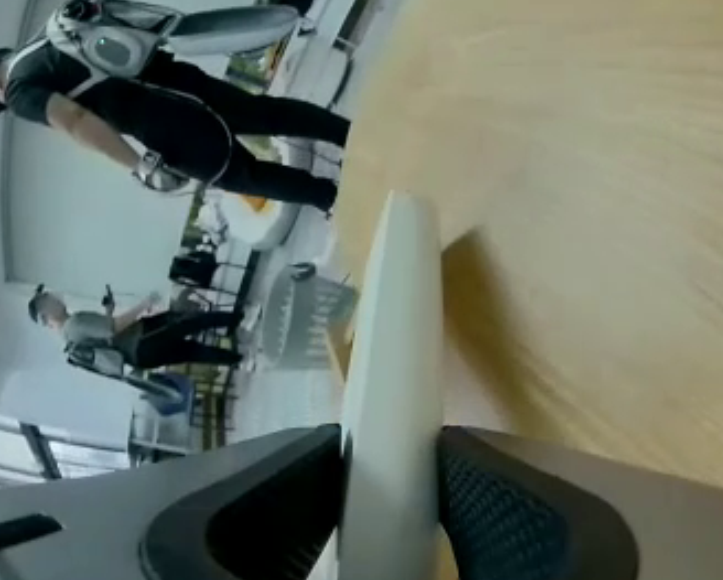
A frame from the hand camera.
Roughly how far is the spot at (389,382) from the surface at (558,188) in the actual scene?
0.107 m
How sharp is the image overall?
Soft and somewhat blurry.
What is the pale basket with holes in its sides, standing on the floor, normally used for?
It is normally used for holding laundry or other loose items.
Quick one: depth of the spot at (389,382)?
0.104 m
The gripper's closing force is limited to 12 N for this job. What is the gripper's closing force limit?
12 N
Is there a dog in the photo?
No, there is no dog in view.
